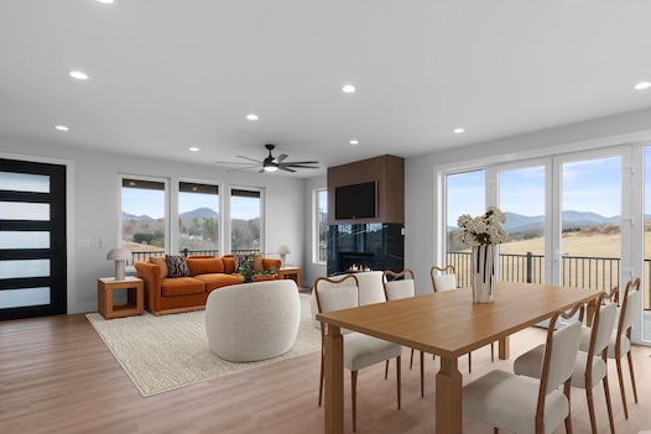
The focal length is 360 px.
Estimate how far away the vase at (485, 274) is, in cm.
240.8
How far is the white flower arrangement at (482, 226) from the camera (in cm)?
239.5
